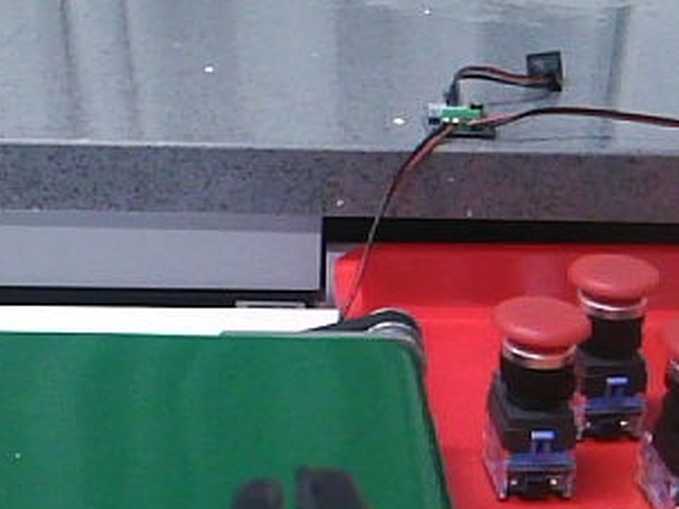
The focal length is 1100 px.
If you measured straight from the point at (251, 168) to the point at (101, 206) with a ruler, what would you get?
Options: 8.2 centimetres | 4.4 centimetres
8.2 centimetres
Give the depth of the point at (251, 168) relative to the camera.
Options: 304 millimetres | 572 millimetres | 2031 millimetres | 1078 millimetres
572 millimetres
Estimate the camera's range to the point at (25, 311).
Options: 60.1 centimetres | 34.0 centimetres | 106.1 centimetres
60.1 centimetres
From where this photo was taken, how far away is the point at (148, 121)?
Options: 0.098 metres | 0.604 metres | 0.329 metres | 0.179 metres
0.604 metres
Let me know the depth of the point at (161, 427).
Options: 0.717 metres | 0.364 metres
0.364 metres
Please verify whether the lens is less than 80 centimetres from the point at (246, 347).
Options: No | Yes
Yes
